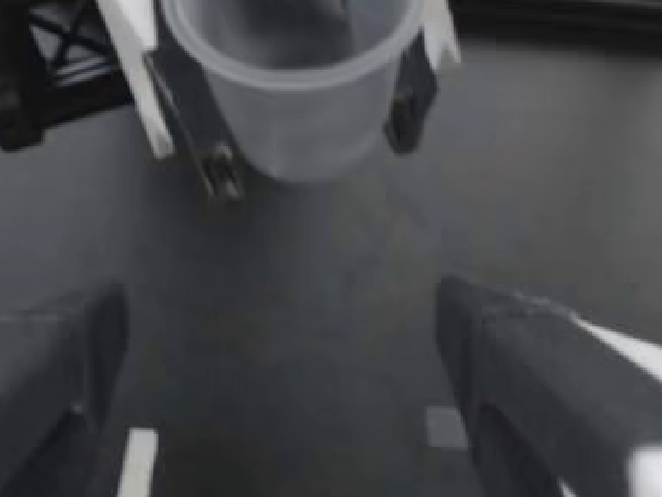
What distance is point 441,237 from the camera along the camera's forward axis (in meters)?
0.454

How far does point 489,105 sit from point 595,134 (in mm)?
53

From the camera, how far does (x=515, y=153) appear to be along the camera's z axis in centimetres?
51.1

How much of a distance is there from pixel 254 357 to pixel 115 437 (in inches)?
2.35

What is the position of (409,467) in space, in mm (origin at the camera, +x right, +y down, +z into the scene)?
(25, 71, 354)

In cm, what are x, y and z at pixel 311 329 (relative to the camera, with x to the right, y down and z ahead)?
(-0.7, 3.0, 40.2)

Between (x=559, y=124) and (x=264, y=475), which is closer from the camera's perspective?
(x=264, y=475)

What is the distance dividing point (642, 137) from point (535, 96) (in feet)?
0.186

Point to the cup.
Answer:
[294, 24]

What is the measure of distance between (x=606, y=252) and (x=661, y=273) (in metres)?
0.023

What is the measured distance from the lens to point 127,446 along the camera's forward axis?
35.1cm

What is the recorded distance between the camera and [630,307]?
430 millimetres

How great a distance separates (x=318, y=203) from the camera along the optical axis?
0.465 m

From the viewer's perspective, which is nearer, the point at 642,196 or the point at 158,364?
the point at 158,364

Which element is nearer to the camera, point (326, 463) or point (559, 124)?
point (326, 463)

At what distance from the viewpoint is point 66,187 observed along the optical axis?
1.497 feet

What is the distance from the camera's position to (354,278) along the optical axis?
1.405ft

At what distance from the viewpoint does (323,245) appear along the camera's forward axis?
44.2 centimetres
